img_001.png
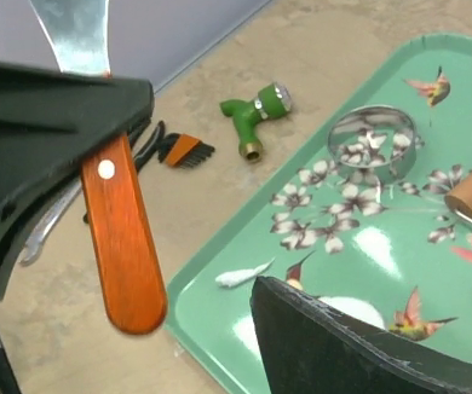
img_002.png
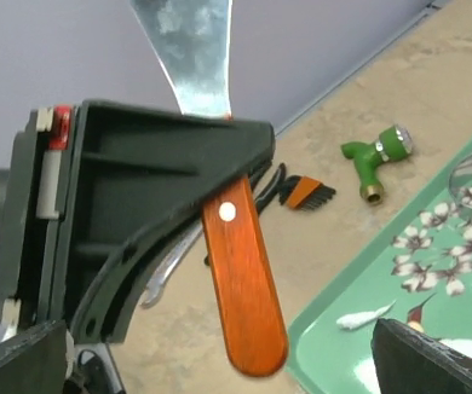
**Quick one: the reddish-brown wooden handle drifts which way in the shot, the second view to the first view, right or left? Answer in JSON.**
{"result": "left"}

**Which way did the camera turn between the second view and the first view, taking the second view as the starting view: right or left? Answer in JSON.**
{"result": "right"}

